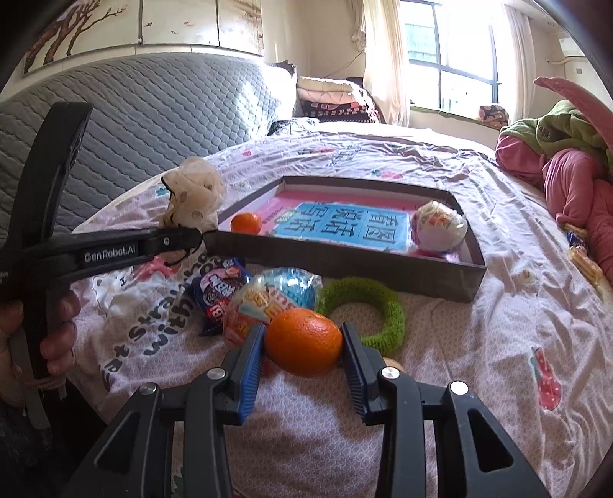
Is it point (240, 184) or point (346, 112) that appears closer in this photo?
point (240, 184)

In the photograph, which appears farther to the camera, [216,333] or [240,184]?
[240,184]

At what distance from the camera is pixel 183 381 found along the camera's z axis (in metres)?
0.136

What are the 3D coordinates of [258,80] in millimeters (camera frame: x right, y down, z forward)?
(-283, -1166, 1095)

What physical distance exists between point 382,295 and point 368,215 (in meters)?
0.171

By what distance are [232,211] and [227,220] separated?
17 mm

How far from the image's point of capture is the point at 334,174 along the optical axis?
1.624 ft

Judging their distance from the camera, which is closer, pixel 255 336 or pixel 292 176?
pixel 255 336

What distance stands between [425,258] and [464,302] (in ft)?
0.205

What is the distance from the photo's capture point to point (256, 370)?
0.093 m

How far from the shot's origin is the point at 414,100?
2.161 m

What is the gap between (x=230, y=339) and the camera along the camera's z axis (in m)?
0.140

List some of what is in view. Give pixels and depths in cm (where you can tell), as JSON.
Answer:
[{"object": "blue-topped wrapped egg toy", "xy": [276, 299], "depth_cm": 14.2}, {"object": "tray", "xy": [345, 261], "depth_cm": 20.1}, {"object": "orange", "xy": [307, 337], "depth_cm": 10.2}, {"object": "scrunchie", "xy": [194, 195], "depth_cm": 15.9}, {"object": "snack packet", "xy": [220, 287], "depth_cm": 19.0}, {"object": "walnut", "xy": [391, 362]}]

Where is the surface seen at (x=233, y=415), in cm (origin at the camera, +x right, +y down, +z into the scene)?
(-2.3, 4.8, 6.4)

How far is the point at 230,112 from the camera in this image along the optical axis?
3.108ft

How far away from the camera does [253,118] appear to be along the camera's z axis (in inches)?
43.68

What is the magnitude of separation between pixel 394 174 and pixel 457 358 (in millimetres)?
452

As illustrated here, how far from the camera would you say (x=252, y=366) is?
0.086 m
